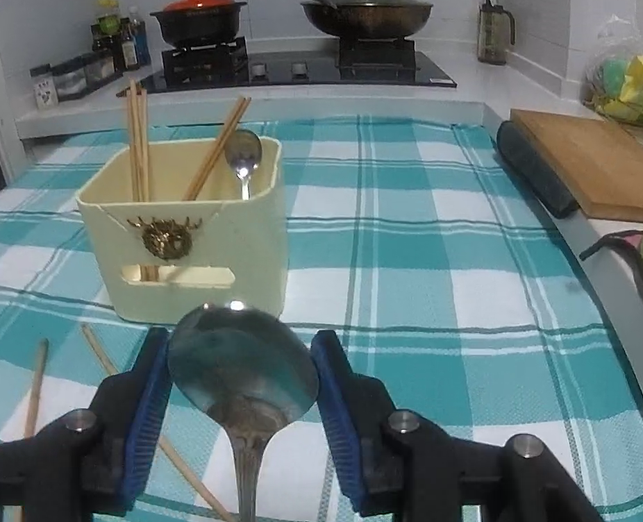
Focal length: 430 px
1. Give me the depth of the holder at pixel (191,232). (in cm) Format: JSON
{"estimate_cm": 29.4}
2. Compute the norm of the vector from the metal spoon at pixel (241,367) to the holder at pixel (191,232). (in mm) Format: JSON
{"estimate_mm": 209}
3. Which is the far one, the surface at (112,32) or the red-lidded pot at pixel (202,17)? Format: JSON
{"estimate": "surface at (112,32)"}
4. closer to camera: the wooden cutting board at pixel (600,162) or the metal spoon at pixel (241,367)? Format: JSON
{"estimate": "metal spoon"}
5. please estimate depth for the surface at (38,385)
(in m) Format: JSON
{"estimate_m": 0.282}
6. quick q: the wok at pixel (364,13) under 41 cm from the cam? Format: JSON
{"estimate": false}
